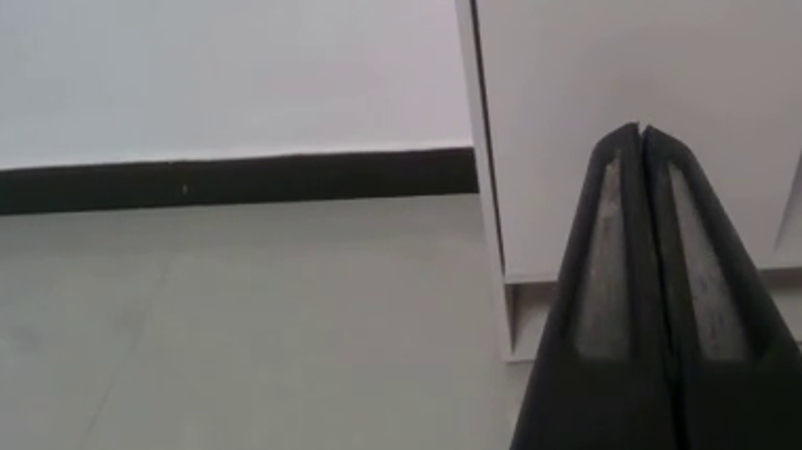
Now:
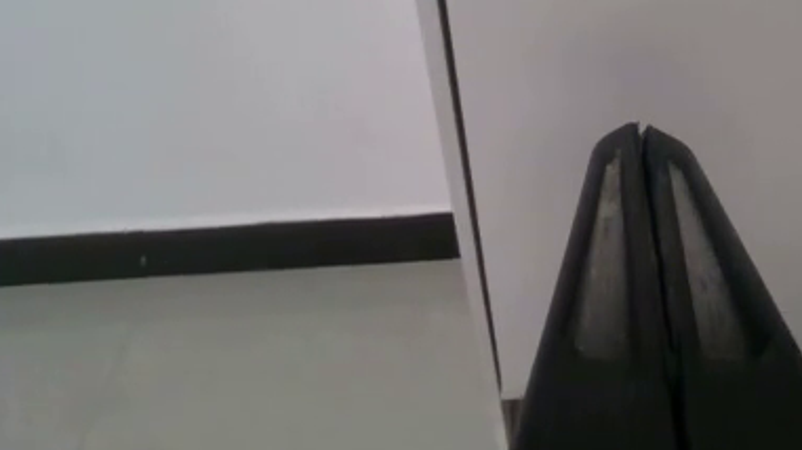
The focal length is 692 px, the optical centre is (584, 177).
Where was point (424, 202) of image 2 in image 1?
[446, 137]
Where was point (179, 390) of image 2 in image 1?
[220, 298]
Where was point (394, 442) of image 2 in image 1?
[412, 340]
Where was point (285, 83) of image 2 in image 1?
[318, 21]
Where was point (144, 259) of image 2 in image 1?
[186, 188]
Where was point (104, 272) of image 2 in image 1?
[150, 200]
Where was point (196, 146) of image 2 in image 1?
[238, 80]
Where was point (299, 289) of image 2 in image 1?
[325, 216]
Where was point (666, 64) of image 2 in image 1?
out of view
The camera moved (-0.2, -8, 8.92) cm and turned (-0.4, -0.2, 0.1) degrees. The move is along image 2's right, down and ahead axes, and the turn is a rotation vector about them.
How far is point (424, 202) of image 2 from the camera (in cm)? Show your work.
Same point in image 1: (446, 137)
Lens distortion: small
Corrected for the turn = (446, 137) rotated by (0.4, 0.2, -0.1) degrees = (448, 132)
Disparity in y = 132 - 202 = -70 px
Pixels from centre = 132 - 177 = -45 px
Depth = (focal length * move down - pixels from centre * move ahead) / disparity = (692 * (-8) - (-45) * 8.92) / (-70) = (-5536 - (-401.4)) / (-70) = -5134.6 / (-70) = 73.4 cm
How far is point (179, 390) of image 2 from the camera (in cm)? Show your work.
Same point in image 1: (220, 298)
Lens distortion: small
Corrected for the turn = (220, 298) rotated by (0.4, 0.2, -0.1) degrees = (224, 293)
Disparity in y = 293 - 390 = -97 px
Pixels from centre = 293 - 177 = 116 px
Depth = (focal length * move down - pixels from centre * move ahead) / disparity = (692 * (-8) - 116 * 8.92) / (-97) = (-5536 - 1034.72) / (-97) = -6570.72 / (-97) = 67.7 cm
